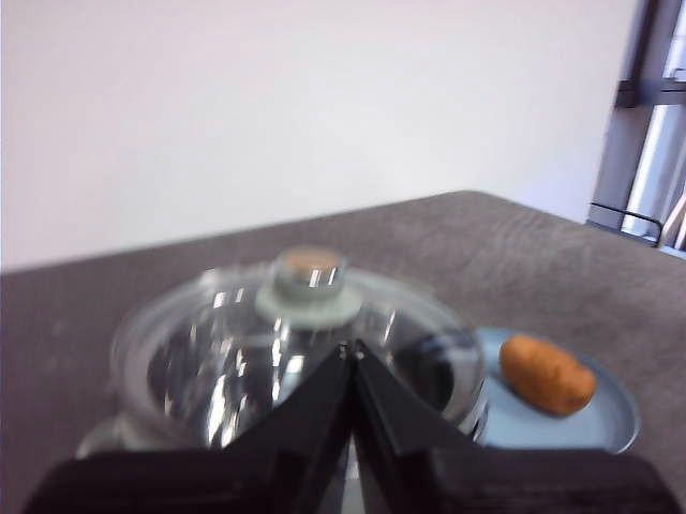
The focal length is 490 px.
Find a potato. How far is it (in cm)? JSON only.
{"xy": [543, 374], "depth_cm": 46.8}
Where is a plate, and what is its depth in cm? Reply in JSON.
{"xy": [608, 423], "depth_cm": 46.8}
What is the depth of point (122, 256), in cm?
76.5
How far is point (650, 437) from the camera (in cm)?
46.8
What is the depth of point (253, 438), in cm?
8.2
